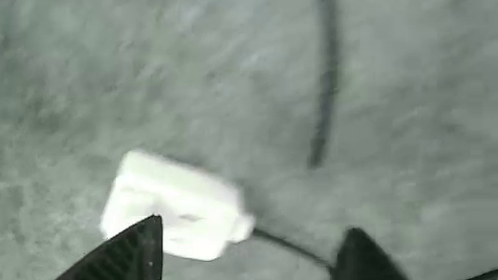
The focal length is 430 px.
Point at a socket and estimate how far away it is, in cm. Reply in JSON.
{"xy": [172, 205], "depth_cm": 16.1}
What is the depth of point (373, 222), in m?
0.19
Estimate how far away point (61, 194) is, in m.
0.18
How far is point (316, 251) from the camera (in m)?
0.19
